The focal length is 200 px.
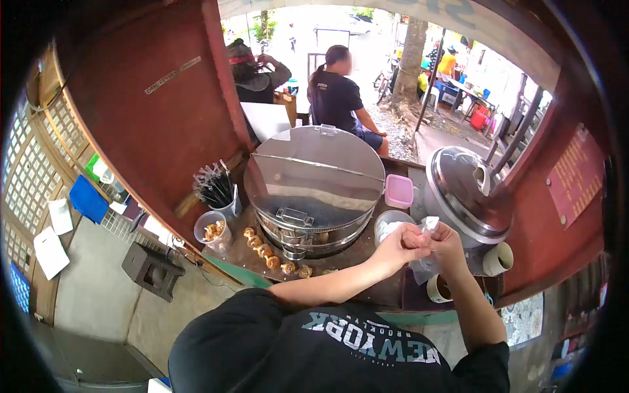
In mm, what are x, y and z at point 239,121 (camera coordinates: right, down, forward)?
(-283, -330, 702)

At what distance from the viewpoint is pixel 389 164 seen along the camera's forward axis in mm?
834

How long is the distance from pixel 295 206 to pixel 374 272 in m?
0.244

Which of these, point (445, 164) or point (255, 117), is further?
point (255, 117)

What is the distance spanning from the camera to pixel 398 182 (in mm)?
729

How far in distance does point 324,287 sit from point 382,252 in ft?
0.406

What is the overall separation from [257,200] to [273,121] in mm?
375

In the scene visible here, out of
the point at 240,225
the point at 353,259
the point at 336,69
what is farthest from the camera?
the point at 336,69

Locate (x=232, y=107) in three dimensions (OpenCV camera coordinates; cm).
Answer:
(-29.3, -36.5, 63.6)

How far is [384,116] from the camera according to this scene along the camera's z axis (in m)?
3.079

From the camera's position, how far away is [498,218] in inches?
19.41

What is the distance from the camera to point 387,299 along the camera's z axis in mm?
549

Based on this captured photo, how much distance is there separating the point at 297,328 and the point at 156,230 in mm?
918

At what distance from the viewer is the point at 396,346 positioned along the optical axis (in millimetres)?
223

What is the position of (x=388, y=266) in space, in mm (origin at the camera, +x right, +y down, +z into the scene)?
(134, 106, 328)

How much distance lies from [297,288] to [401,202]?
1.709 ft

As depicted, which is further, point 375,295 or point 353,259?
point 353,259

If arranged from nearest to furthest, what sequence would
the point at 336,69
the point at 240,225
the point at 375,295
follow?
the point at 375,295
the point at 240,225
the point at 336,69

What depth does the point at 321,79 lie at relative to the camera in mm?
1277

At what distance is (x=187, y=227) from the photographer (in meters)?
0.542

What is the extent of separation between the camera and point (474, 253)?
22.82 inches

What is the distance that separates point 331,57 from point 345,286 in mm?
1478
